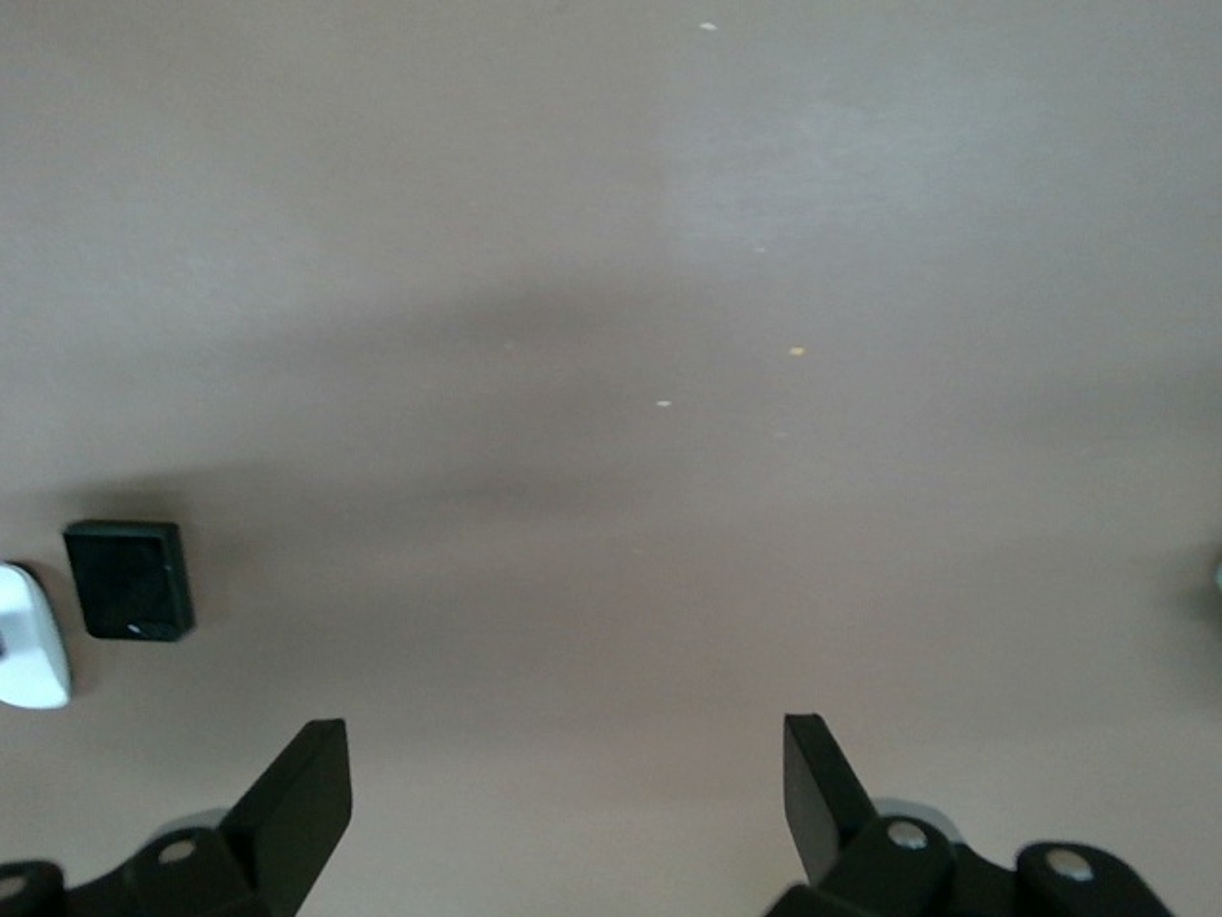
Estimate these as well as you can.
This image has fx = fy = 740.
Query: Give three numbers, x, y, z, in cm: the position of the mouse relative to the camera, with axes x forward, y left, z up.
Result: (51.8, 41.5, -12.7)
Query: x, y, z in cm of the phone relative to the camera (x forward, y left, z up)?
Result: (49.1, 32.5, -7.9)
